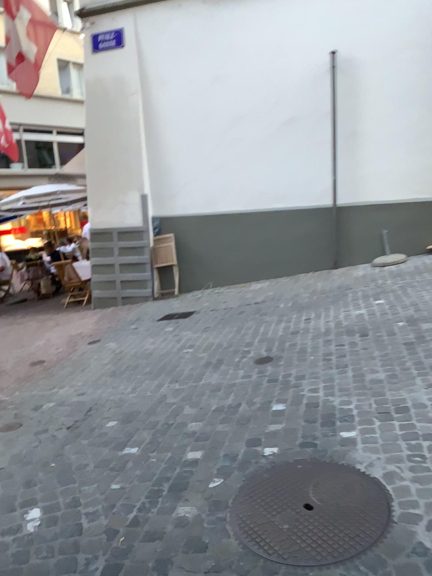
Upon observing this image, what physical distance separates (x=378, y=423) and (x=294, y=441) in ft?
1.57

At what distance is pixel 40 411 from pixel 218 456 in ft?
5.81

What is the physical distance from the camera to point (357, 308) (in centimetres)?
480

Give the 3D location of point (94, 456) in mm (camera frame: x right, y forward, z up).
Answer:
(-713, 2842, -1036)

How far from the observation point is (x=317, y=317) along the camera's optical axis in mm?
4816

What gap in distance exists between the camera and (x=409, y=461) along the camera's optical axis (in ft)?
7.54

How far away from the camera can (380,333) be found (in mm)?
4023

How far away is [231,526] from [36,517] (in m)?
0.96

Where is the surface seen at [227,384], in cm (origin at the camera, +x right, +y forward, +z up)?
(9, 365, -78)

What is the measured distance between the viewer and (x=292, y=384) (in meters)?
3.41

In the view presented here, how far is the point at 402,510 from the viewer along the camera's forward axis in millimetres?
2000

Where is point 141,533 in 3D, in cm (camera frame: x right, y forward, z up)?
(-32, 212, -111)

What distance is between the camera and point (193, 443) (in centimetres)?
284

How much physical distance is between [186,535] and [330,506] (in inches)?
25.0

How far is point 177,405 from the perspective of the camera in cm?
344

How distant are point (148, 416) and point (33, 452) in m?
0.76

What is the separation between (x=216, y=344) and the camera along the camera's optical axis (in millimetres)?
4672
